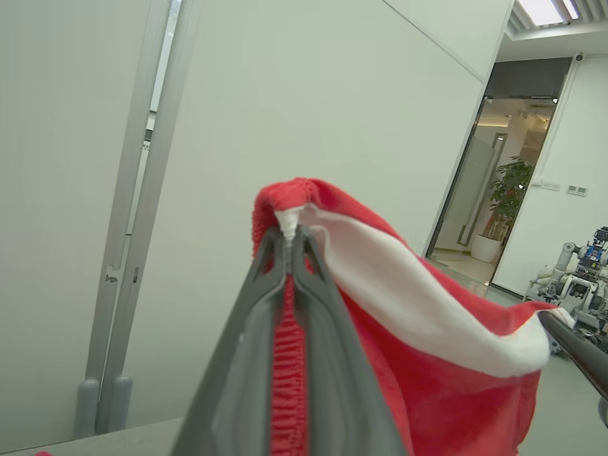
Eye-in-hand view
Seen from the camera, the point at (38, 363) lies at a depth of 22.0 inches.
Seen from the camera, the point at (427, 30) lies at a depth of 35.2 inches.
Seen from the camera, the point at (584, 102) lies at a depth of 133.1 inches.
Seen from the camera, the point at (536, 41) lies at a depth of 134.0 inches.
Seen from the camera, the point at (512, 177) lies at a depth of 156.0 inches.
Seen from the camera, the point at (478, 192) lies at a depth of 168.7 inches.
